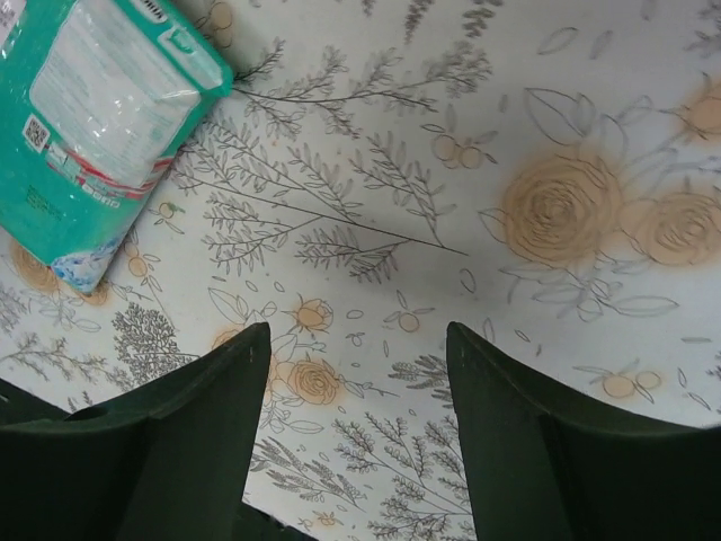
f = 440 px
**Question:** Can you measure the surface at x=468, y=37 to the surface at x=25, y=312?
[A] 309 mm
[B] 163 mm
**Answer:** [A]

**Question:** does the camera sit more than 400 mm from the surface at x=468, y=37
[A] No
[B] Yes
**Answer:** [A]

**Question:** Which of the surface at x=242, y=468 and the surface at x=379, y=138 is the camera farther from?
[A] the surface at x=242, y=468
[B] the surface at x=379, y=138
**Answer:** [B]

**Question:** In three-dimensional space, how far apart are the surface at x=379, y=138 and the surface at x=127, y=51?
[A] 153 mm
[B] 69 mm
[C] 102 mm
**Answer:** [C]

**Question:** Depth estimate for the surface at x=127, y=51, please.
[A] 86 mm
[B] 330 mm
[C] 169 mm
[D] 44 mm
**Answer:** [C]

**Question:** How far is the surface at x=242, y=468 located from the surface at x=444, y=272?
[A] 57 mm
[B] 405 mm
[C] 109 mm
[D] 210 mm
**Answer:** [C]

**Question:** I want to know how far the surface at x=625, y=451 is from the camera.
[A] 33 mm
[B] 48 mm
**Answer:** [B]

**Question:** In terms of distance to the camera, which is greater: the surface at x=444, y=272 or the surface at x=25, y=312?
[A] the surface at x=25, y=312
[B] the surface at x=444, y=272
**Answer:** [A]

